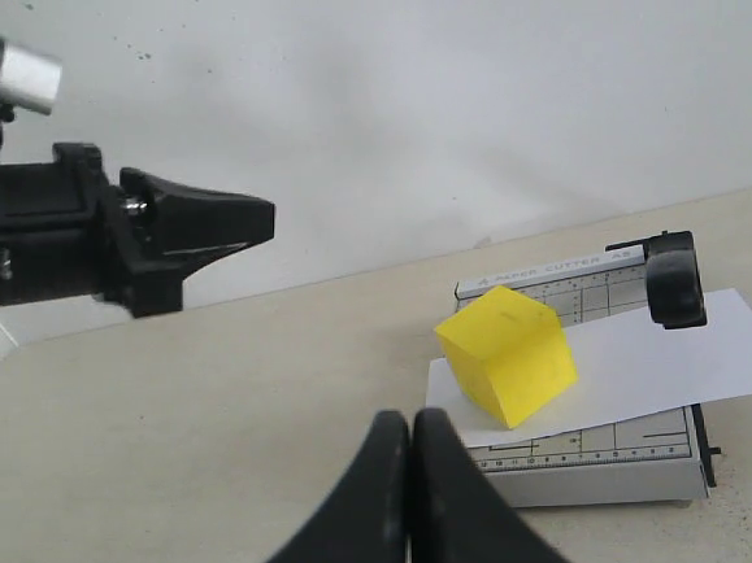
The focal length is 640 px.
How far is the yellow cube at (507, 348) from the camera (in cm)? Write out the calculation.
Actual size ≈ 8.3 cm
Edge pixels: (476, 301), (544, 405)
Size in the image = √((544 − 476)² + (405 − 301)²) = 124 px
Distance = focal length × actual size ÷ size in the image = 640 × 8.3 ÷ 124 = 42.8 cm
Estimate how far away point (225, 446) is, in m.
0.60
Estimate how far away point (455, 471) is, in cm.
9.2
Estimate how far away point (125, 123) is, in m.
0.75
